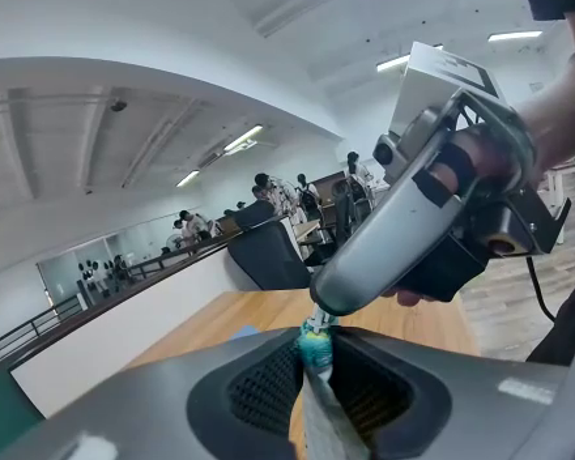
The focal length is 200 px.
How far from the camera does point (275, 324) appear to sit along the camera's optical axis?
57.2cm

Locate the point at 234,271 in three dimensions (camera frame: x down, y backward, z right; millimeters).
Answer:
(225, -1072, -293)

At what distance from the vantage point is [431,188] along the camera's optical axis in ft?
0.291

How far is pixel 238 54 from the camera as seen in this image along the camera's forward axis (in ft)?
5.357

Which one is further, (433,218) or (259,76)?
(259,76)

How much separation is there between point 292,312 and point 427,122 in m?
0.610

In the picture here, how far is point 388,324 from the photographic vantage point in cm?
39.1

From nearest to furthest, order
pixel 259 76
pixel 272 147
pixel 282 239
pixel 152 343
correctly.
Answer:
1. pixel 152 343
2. pixel 282 239
3. pixel 259 76
4. pixel 272 147

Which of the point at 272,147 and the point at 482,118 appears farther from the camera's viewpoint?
the point at 272,147

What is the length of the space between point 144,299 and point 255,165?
193.74 inches

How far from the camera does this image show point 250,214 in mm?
1140

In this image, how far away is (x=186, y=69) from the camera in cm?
108.8

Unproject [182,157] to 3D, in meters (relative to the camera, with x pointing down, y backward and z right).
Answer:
(-1.949, -5.010, -2.901)

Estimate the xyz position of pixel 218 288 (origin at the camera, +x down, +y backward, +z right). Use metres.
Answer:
(0.297, -0.989, -0.357)

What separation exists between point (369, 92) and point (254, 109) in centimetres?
321.0

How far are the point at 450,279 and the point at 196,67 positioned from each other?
1810 mm

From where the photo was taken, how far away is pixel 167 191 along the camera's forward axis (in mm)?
5638

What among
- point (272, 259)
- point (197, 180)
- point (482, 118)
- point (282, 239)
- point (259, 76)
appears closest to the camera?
point (482, 118)

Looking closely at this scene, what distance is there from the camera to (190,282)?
88.6 cm

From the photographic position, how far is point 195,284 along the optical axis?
904mm

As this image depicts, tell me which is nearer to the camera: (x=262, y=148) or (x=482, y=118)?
(x=482, y=118)

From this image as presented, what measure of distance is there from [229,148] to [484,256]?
5236mm

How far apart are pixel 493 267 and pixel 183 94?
9.855 feet
